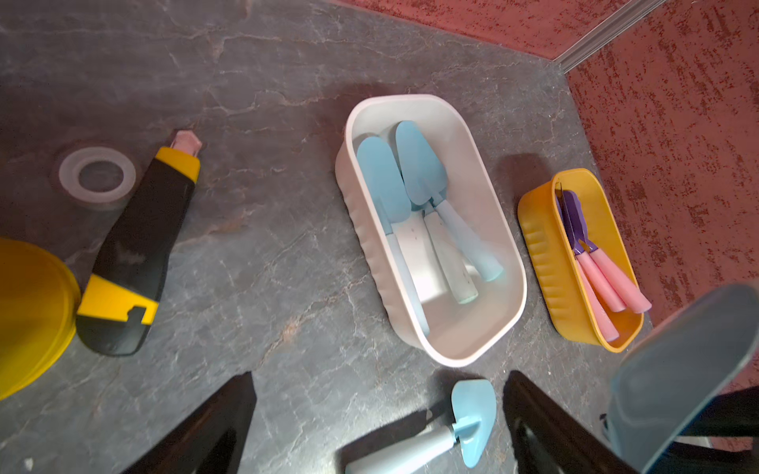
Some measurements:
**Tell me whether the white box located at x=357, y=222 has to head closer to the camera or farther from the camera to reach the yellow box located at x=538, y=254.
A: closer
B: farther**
B

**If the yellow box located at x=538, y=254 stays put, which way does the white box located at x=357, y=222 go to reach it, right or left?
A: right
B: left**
A

